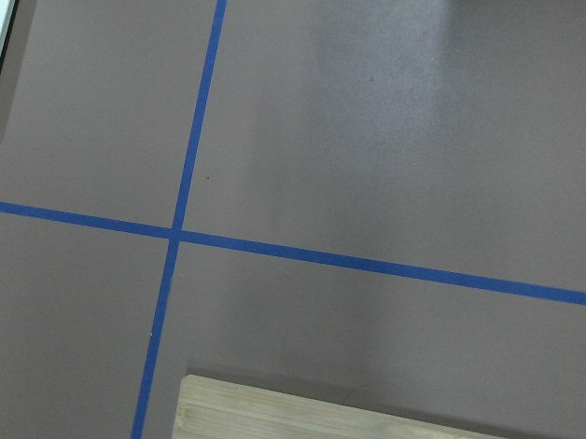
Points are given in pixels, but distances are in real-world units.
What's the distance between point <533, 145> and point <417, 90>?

10.8 cm

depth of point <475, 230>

36.4 cm

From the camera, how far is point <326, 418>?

34.6 cm

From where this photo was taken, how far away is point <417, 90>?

38.6 cm

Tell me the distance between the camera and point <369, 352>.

36.4 cm

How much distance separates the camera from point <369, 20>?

40.1 cm

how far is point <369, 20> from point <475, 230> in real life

21.5 cm

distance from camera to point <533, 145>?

36.6 cm

